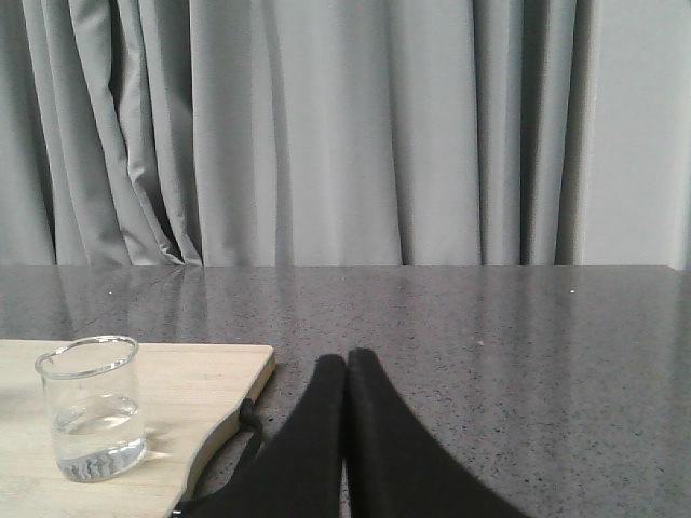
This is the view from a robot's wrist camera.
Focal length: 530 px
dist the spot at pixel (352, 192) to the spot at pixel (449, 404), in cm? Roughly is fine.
About 42 centimeters, straight-line.

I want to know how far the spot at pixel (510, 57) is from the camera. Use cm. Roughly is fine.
It's roughly 66 centimeters from the lens.

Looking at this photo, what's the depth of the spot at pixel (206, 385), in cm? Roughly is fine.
Its depth is about 37 centimeters.

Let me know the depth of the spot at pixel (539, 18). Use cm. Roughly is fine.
Roughly 67 centimeters from the viewpoint.

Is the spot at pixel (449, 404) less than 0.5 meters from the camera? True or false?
True.

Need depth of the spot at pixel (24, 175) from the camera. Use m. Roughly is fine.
It's about 0.79 meters away.

